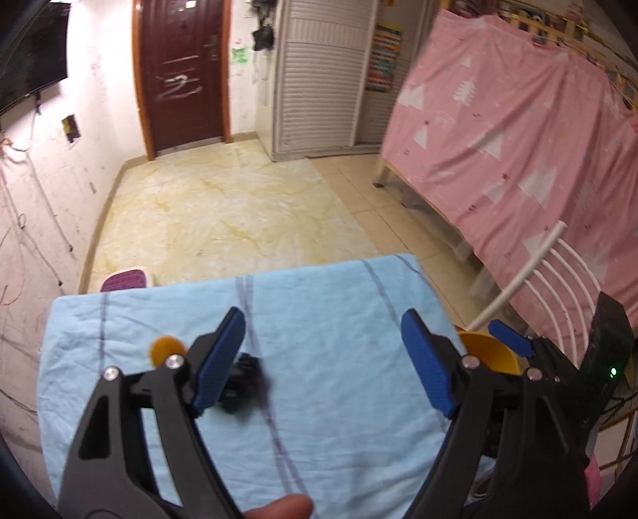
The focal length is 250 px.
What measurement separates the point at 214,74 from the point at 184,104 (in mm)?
399

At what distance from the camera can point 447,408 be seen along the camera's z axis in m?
0.061

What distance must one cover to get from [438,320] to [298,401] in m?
0.197

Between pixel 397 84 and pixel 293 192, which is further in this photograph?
pixel 397 84

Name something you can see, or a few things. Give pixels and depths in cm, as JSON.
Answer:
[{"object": "yellow plastic bin", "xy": [489, 355], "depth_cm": 40.3}]

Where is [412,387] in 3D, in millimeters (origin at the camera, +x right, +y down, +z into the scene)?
(97, 146, 224)

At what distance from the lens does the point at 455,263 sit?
144.4cm

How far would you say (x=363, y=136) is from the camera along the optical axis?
2.226 metres

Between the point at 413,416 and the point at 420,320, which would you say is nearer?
the point at 420,320

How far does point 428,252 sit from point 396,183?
0.742m

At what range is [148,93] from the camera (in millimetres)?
1472

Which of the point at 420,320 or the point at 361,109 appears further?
the point at 361,109

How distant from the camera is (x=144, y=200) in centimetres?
150.8

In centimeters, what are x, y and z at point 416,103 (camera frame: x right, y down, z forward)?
(61.0, -96.3, 129.9)

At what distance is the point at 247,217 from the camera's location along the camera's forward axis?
4.897ft

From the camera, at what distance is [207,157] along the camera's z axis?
199.0cm

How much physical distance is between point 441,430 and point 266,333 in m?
0.222

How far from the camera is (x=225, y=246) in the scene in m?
1.317
